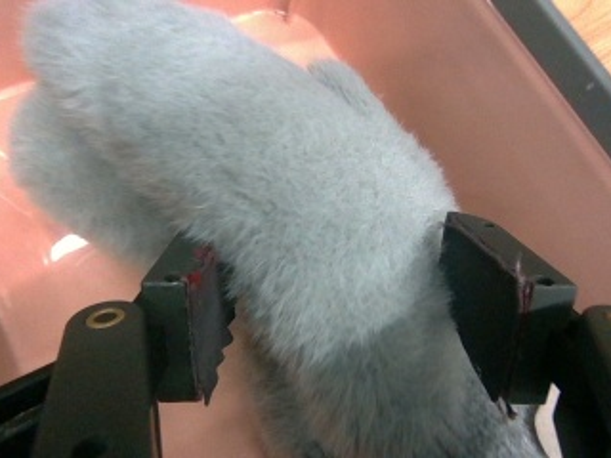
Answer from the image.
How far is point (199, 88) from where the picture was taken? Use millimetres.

97 mm

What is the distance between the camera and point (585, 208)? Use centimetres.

13.1 cm

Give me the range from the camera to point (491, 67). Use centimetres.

13.8 cm

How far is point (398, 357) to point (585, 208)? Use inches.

3.6 in

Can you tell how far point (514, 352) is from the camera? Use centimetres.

7.4 cm

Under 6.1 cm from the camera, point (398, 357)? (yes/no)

No

